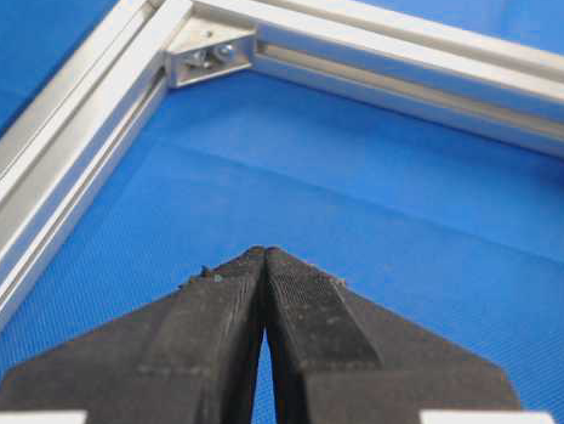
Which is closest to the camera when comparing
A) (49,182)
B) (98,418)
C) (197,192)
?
(98,418)

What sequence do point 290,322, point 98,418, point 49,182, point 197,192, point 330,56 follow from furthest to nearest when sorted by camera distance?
point 330,56 → point 197,192 → point 49,182 → point 290,322 → point 98,418

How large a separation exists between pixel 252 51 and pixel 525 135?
4.66 inches

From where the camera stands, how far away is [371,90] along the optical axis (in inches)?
12.81

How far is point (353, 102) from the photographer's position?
33.3 cm

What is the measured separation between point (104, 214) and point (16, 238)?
4.8 cm

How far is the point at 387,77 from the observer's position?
1.080 feet

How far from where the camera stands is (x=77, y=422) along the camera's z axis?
0.07 m

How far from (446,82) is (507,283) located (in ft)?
0.30

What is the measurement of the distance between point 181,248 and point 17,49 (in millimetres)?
136

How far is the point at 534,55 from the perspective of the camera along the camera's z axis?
32.0cm

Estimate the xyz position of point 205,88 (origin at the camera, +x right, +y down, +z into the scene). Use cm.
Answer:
(-3.3, -5.3, 33.3)

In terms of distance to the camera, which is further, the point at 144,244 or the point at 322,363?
the point at 144,244

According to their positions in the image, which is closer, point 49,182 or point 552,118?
point 49,182

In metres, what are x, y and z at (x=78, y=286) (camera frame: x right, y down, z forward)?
(-0.069, 0.025, 0.260)

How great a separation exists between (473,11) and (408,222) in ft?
0.48

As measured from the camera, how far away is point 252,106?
1.074 ft

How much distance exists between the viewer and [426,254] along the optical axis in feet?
0.92

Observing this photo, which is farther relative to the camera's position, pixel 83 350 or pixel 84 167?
pixel 84 167

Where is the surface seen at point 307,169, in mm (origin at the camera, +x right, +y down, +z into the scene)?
(10, -17, 304)

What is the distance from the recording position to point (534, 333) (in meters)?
0.26

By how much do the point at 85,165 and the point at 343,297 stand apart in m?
0.18

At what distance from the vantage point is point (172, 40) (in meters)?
0.32
